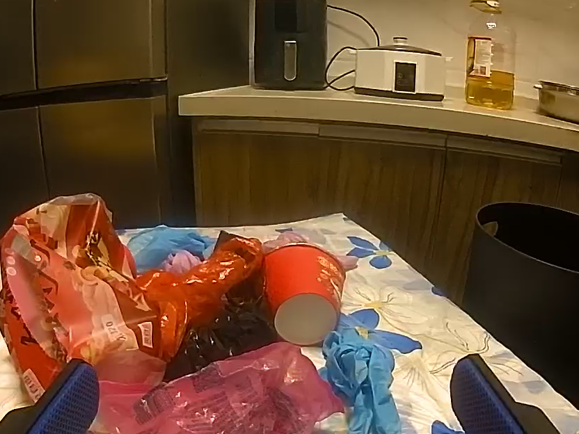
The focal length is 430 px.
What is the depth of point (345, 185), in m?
1.00
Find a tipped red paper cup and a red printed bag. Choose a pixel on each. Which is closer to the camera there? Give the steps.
Tipped red paper cup: at (303, 291), depth: about 33.4 cm
Red printed bag: at (74, 291), depth: about 24.8 cm
Depths: 24.8 < 33.4
Closer: red printed bag
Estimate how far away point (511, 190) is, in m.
0.90
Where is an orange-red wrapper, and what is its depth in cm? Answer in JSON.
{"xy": [206, 277], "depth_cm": 34.6}
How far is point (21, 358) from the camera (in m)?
0.22
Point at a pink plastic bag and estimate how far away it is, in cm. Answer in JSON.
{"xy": [220, 423], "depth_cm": 20.0}
